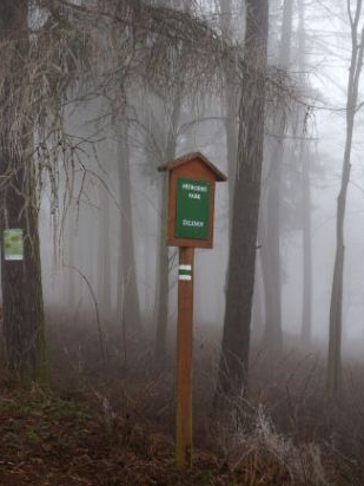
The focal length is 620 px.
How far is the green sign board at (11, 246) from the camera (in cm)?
708.6
